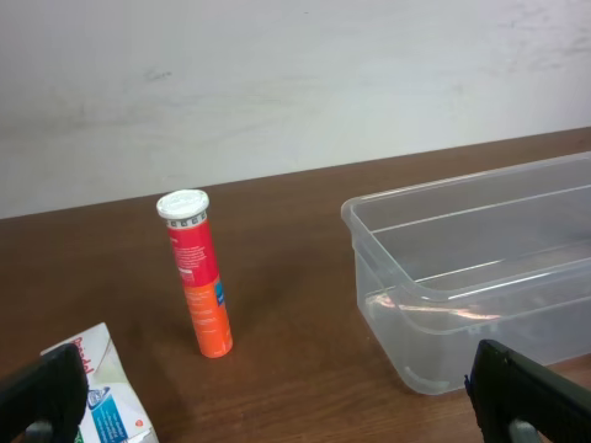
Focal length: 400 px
- Work out how far pixel (245, 361) is from pixel (462, 270). Report lengths in centimeters. Digits only.
= 22.3
- Work out which of pixel (122, 220) and pixel (462, 270) is closer to the camera.
= pixel (462, 270)
- Distance of pixel (230, 278) from camera < 60 cm? Yes or no?
= Yes
- Is it the case that pixel (228, 390) is closer to the camera than pixel (35, 217)? Yes or no?
= Yes
- Which is the more distant of pixel (245, 361) and pixel (411, 166)?
= pixel (411, 166)
- what is distance between pixel (228, 390) and pixel (230, 278)
Report lengths in centimeters. Digits only.
= 13.8
